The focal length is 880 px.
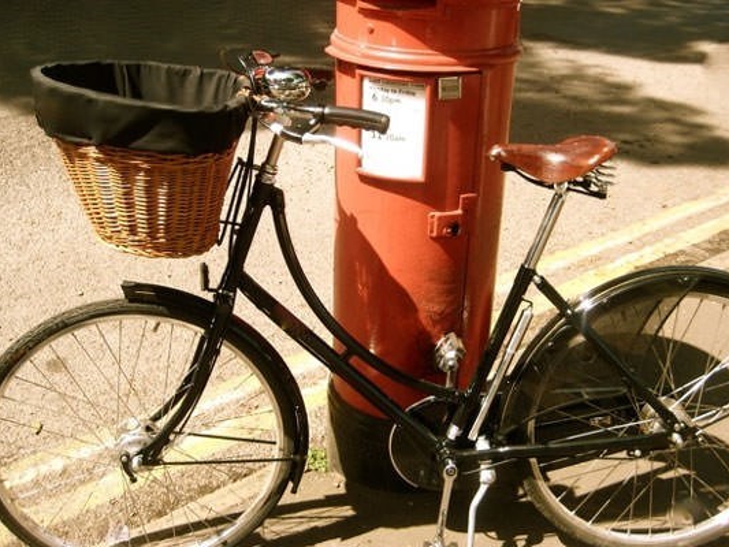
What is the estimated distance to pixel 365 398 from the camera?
2.54 metres

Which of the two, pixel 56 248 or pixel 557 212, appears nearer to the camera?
pixel 557 212

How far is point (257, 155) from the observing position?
5402 mm

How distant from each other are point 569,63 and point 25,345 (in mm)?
7109

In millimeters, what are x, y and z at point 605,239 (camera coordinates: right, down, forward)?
(1333, -186, 4857)

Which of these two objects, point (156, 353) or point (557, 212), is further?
point (156, 353)

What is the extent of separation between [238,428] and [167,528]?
0.53 m

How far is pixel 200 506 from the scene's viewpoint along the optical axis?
280 cm

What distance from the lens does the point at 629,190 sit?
555 cm

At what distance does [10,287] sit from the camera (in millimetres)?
4026

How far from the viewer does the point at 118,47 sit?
7.79 m

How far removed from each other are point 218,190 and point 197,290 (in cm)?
206

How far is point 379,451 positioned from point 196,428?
30.1 inches

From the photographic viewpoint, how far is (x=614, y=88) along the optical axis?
762 centimetres

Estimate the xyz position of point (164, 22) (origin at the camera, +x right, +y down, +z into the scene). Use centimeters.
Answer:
(-201, -253, 883)

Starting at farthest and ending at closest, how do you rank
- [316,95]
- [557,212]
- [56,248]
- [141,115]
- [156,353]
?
[316,95] > [56,248] > [156,353] > [557,212] > [141,115]

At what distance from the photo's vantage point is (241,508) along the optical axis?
2.79 metres

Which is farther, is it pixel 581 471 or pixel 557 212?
pixel 581 471

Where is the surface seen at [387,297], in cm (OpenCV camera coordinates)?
(7, 7, 254)

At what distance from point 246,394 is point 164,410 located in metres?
0.98

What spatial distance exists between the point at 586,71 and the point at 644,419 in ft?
20.2

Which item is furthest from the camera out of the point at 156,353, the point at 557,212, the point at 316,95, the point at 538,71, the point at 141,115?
the point at 538,71

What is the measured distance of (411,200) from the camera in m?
2.40
